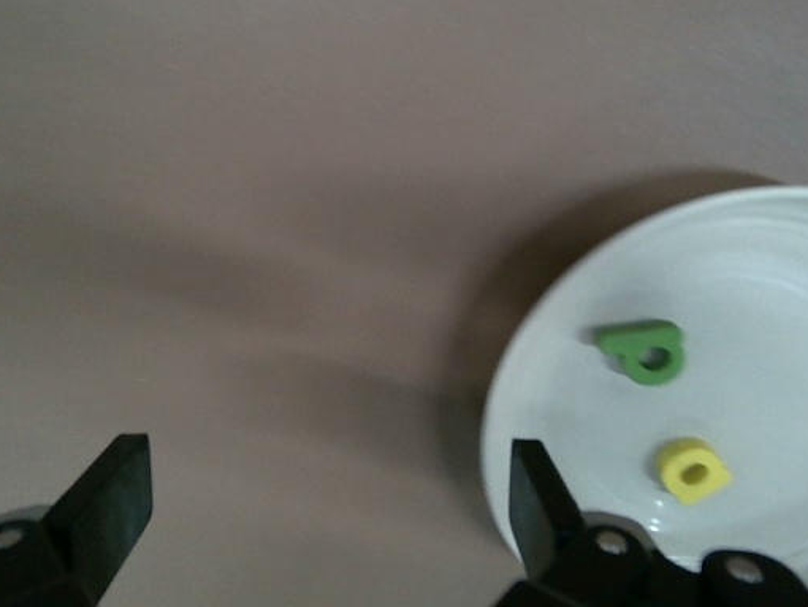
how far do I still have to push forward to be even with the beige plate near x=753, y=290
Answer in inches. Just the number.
2.9
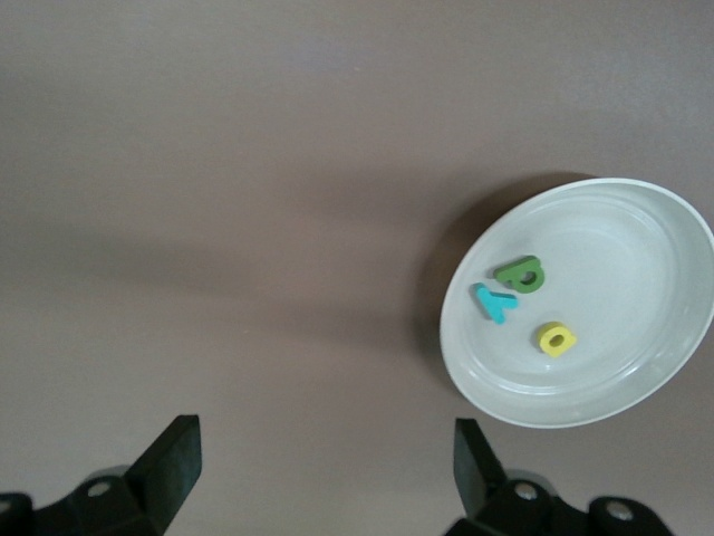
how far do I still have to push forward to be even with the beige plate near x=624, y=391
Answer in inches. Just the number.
6.6
